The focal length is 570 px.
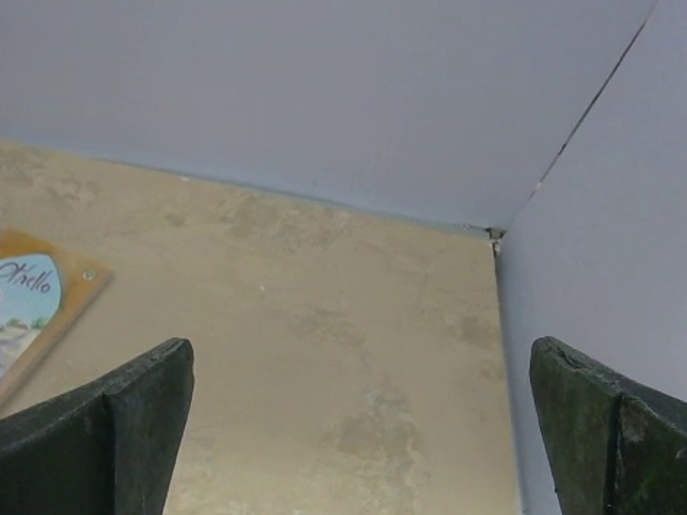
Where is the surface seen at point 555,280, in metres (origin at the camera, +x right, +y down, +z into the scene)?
(0.237, 0.025, 0.632)

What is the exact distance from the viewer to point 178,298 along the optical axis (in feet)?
2.014

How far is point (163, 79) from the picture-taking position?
645 millimetres

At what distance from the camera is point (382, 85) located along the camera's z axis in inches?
25.15

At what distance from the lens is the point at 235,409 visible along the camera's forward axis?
21.69 inches

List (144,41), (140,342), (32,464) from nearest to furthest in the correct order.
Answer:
1. (32,464)
2. (140,342)
3. (144,41)

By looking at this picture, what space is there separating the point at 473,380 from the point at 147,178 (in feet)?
1.497

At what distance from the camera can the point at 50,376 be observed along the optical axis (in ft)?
1.758

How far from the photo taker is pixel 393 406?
23.06 inches

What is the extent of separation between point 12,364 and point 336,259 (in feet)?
1.156

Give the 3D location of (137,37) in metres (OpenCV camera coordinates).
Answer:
(-0.214, -0.229, 0.610)

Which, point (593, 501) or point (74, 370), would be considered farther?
point (74, 370)

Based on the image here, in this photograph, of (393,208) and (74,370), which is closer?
(74,370)

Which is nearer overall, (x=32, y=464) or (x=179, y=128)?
(x=32, y=464)

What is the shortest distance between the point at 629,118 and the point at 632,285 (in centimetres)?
17.7

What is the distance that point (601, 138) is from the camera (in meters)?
0.601

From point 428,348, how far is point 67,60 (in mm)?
504

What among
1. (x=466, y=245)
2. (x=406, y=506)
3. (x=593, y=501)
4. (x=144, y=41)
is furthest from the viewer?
(x=466, y=245)

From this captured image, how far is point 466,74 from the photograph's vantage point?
62.4cm

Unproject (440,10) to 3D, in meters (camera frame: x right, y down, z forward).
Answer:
(0.096, -0.244, 0.574)

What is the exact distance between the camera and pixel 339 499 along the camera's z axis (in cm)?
51.7

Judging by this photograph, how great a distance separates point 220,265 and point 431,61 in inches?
12.60

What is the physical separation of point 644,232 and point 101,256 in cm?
54.5
